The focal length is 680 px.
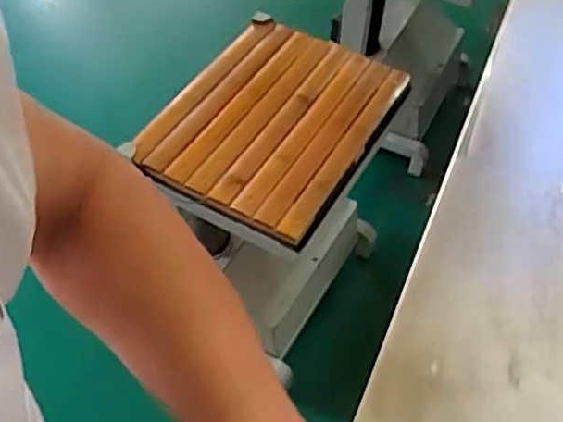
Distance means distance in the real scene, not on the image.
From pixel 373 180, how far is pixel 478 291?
3.763 ft

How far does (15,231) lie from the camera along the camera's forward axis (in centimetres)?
34.2

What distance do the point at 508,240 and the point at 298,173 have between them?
43.3 cm

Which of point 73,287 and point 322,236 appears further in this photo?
point 322,236

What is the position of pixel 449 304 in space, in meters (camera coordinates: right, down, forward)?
(0.125, 0.069, 0.504)

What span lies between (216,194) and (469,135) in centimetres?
38.6

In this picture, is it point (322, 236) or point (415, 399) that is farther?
point (322, 236)

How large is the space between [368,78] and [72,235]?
28.38 inches

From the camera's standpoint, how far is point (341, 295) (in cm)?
150.4

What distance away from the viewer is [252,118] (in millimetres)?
1027

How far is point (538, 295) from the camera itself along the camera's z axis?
1.680 feet

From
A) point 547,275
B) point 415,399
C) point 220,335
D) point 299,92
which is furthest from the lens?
point 299,92

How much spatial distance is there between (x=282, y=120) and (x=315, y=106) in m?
0.05

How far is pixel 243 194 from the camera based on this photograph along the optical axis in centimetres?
91.1

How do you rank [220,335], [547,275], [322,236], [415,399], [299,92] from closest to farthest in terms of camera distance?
[220,335], [415,399], [547,275], [299,92], [322,236]

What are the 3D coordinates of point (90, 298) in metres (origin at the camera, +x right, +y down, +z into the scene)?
(-0.113, 0.052, 0.410)

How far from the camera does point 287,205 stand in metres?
0.90

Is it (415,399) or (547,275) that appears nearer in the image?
(415,399)

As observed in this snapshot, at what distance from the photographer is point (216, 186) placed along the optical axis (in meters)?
0.91

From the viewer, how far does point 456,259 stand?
533mm

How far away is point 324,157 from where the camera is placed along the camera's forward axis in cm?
96.1

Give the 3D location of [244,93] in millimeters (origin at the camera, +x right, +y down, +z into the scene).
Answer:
(-54, -176, 1029)

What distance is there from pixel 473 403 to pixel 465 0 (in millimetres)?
1004
